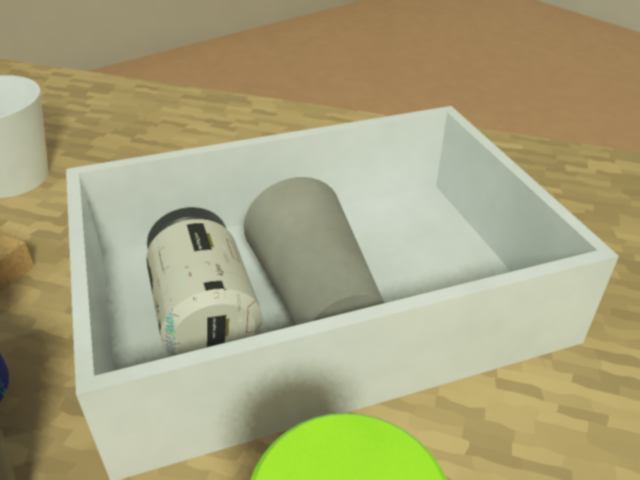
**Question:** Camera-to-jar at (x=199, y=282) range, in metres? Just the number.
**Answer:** 0.350

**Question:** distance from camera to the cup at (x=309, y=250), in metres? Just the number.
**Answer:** 0.368

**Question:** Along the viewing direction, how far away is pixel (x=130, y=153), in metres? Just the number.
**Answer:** 0.584

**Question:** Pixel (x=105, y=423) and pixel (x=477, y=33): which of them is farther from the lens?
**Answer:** pixel (x=477, y=33)

